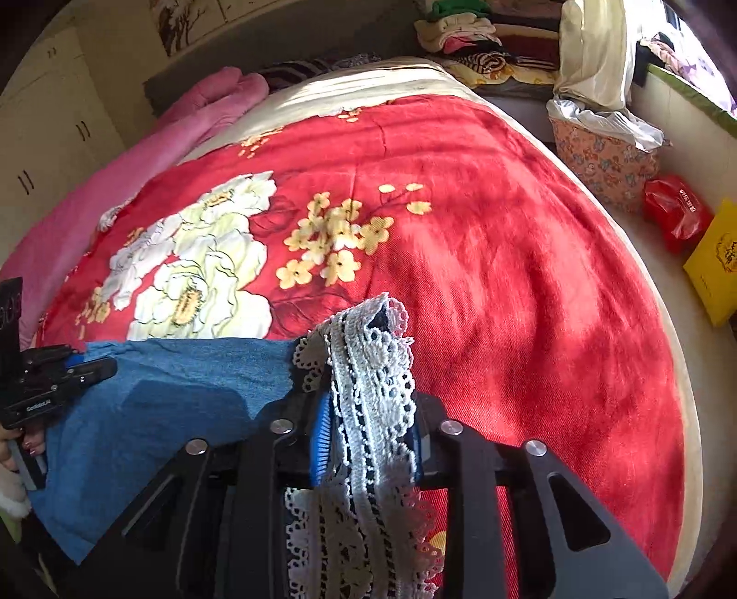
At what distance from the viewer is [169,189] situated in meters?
0.41

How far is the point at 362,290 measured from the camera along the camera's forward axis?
6.16 inches

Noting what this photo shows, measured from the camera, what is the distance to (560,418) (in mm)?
92

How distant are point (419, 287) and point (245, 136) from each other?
2.061ft

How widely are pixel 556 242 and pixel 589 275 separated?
0.093 ft

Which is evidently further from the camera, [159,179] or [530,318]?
[159,179]

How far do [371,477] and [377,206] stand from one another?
172 mm

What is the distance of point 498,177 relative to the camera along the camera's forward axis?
7.29 inches

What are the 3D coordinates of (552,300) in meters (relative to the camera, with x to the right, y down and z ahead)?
(0.092, -0.002, 0.117)

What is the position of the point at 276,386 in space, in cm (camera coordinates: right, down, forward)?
(-4.2, 3.9, 12.6)

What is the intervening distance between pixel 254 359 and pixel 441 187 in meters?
0.17

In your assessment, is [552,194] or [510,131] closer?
[552,194]

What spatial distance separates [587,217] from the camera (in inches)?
5.80

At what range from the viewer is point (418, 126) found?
29.5 cm

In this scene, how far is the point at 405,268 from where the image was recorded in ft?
0.50

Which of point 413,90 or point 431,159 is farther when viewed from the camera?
point 413,90

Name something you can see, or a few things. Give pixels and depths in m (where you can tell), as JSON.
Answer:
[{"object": "pink blanket", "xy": [137, 152]}, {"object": "red bag", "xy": [677, 212]}, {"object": "lace hem", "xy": [373, 387]}, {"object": "pants", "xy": [175, 396], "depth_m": 0.131}, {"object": "floral basket", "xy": [604, 161]}, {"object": "yellow box", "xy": [718, 262]}]

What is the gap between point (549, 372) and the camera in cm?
10.3
